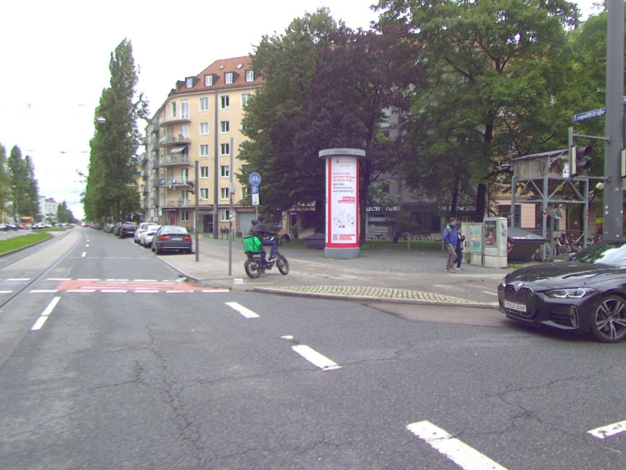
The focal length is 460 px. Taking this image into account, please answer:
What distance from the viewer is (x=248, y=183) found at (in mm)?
26050

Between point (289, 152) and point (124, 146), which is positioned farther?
point (124, 146)

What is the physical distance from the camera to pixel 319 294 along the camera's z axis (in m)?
9.95

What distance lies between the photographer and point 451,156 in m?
21.8

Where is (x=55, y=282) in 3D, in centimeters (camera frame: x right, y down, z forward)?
(-619, 110, 1131)

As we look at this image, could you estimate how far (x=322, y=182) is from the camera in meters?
25.0

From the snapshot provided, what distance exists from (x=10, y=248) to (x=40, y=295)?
15800mm

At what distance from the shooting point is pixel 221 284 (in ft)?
38.7

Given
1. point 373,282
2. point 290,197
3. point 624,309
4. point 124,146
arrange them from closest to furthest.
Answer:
point 624,309, point 373,282, point 290,197, point 124,146

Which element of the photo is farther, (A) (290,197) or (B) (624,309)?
(A) (290,197)

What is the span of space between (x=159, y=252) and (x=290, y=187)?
7.86 m

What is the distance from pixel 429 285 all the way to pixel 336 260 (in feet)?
21.4

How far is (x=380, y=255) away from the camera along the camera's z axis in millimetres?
19631

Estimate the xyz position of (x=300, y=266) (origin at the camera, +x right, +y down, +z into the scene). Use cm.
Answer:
(-43, 102, 1572)

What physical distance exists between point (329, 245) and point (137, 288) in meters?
9.52

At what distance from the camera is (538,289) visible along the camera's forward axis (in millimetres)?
6529

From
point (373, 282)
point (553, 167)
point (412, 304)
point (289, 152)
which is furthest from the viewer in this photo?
point (289, 152)

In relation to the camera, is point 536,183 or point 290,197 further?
point 290,197

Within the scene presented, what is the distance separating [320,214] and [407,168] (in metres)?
6.29

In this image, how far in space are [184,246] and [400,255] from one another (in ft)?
34.6

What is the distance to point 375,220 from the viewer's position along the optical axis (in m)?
51.9

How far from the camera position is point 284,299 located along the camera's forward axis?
9327 millimetres

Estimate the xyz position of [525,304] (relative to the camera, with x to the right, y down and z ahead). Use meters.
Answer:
(3.13, 0.98, 6.78)
